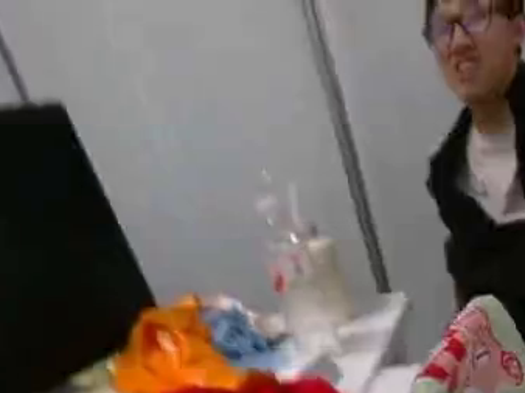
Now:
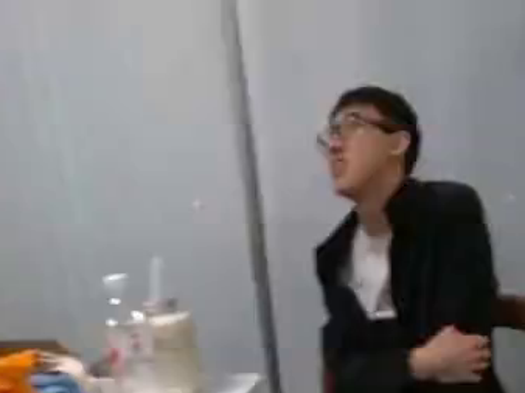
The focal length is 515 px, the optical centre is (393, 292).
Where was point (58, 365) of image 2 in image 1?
[218, 303]
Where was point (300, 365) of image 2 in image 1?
[415, 295]
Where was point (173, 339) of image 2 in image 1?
[324, 262]
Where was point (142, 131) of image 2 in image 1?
[225, 84]
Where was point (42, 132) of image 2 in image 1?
[134, 105]
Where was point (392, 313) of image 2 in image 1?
[524, 213]
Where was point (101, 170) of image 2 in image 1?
[194, 131]
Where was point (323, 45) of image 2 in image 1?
out of view
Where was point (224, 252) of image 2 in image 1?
[324, 192]
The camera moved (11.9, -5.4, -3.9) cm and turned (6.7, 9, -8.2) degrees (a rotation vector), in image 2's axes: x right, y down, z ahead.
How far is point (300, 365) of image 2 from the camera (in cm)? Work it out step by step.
Same point in image 1: (415, 295)
Lens distortion: small
Without the rotation = (415, 295) rotated by (-6.7, -9, 8.2) degrees = (329, 353)
Disparity in x = 329 - 300 = 29 px
Pixels from centre = 329 - 393 = -64 px
Depth = (focal length * move right - pixels from centre * move ahead) / disparity = (515 * 11.9 - (-64) * (-3.9)) / 29 = (6128.5 - 249.6) / 29 = 5878.9 / 29 = 202.7 cm
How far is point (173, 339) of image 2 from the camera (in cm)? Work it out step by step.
Same point in image 1: (324, 262)
Lens distortion: small
Without the rotation = (324, 262) rotated by (-6.7, -9, 8.2) degrees = (240, 306)
Disparity in x = 240 - 173 = 67 px
Pixels from centre = 240 - 393 = -153 px
Depth = (focal length * move right - pixels from centre * move ahead) / disparity = (515 * 11.9 - (-153) * (-3.9)) / 67 = (6128.5 - 596.7) / 67 = 5531.8 / 67 = 82.6 cm
